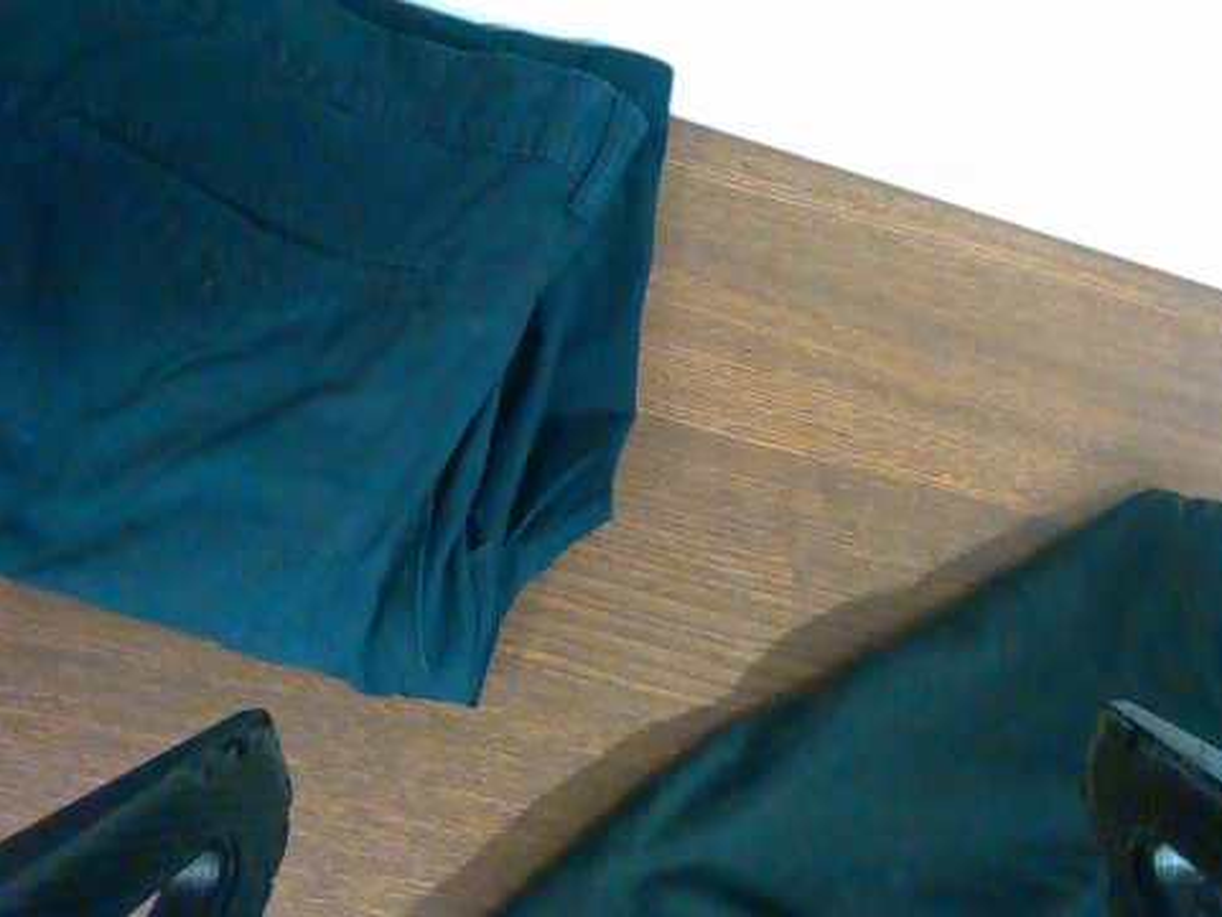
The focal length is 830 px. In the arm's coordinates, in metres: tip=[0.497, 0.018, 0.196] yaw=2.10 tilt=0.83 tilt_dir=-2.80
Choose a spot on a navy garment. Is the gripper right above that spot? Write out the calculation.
Navy garment: pixel (268, 217)
Going straight down, the gripper lands at: (567, 763)
Gap right in the picture ≈ -0.117 m
Gap up in the picture ≈ 0.175 m
Picture right, in the arm's axes = (cos(yaw), sin(yaw)) = (cos(2.10), sin(2.10)) = (-0.505, 0.863)
Picture up, in the arm's axes = (-sin(yaw), cos(yaw)) = (-0.863, -0.505)
Move = gap right × picture right + gap up × picture up = -0.117 × (-0.505, 0.863) + 0.175 × (-0.863, -0.505) = (-0.092, -0.189) m
Target = tip + move = (0.497, 0.018) + (-0.092, -0.189) = (0.405, -0.171) m
Distance to move = √((-0.092)² + (-0.189)²) = 0.210 m
Lined up (within 0.02 m)? 0.210 ≥ 0.02, so no
